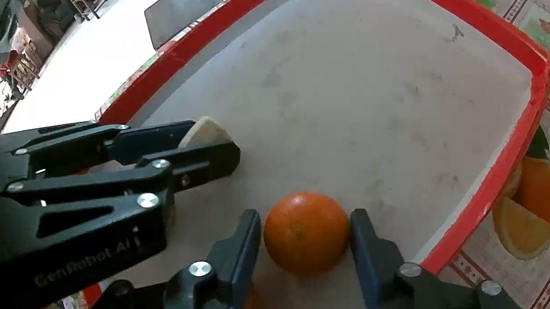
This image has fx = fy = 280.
Q1. The orange located at x=307, y=226 width? Answer in cm. Return JSON.
A1. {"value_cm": 3.4}

Q2. Say the depth of the orange located at x=307, y=226. Answer in cm. Return JSON.
A2. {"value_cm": 10.0}

Q3. Can you measure the tray located at x=360, y=82 to the orange located at x=307, y=226? Answer in cm. Return JSON.
A3. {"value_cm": 9.4}

